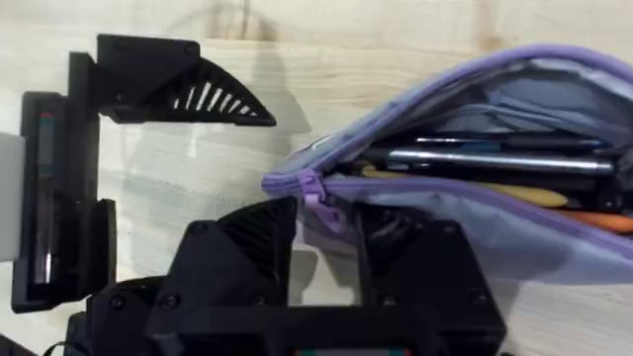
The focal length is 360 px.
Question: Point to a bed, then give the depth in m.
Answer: not in view

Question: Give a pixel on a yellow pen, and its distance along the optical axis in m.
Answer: (537, 195), 0.20 m

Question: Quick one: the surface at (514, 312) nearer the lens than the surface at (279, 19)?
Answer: yes

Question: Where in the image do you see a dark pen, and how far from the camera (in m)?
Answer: (495, 157), 0.21 m

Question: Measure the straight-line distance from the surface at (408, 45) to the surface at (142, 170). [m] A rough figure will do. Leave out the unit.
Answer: 0.27

